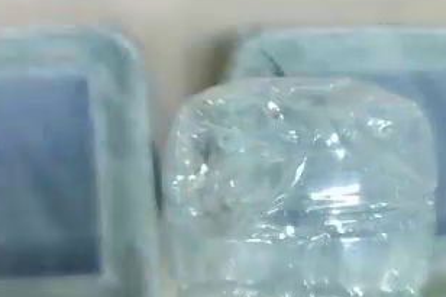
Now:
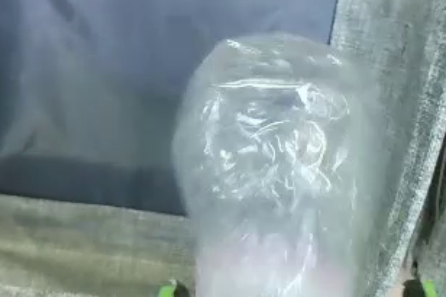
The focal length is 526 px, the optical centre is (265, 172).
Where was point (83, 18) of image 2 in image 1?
out of view
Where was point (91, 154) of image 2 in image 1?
out of view
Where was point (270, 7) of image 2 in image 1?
[40, 108]
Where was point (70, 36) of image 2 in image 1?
out of view
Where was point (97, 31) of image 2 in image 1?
out of view
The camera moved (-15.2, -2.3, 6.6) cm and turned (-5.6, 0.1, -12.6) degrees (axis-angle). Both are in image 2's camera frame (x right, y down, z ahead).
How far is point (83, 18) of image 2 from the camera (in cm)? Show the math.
Match in image 1: out of view, so can't triangulate
Depth by eye ≈ 27.6 cm
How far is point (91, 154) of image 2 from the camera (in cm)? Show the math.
Match in image 1: out of view, so can't triangulate
Depth by eye ≈ 30.7 cm
